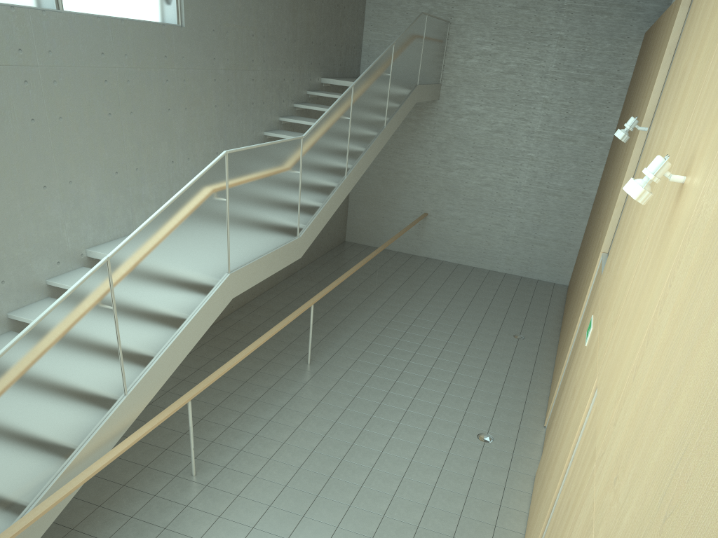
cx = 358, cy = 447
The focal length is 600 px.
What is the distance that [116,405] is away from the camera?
173 inches

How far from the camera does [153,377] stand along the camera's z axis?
185 inches

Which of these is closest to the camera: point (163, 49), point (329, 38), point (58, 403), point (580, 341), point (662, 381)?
point (662, 381)

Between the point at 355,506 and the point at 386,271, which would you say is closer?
the point at 355,506

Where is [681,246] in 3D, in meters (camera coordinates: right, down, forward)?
(1.15, -0.72, 2.13)

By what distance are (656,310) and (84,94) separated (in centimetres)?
535

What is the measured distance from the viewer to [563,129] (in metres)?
10.4

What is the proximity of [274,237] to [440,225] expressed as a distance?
676cm

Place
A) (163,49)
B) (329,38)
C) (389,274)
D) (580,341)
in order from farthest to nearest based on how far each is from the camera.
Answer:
(389,274), (329,38), (163,49), (580,341)

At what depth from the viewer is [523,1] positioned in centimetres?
973

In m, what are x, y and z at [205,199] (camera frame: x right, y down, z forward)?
(-1.23, -1.98, 4.76)

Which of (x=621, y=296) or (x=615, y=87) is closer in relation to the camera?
(x=621, y=296)

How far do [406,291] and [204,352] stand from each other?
4210 mm

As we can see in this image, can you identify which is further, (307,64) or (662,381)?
(307,64)

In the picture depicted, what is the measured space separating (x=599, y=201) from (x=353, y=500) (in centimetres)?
655

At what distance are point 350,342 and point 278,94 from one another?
144 inches

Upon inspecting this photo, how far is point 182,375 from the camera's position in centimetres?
713

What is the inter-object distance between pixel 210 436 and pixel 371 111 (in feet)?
16.1

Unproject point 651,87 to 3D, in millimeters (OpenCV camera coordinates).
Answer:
(2594, -3186, 5278)

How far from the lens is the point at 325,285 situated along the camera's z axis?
10.3 meters

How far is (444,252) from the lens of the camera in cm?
1219

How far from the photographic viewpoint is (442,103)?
10853 millimetres

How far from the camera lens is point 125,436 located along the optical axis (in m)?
5.98
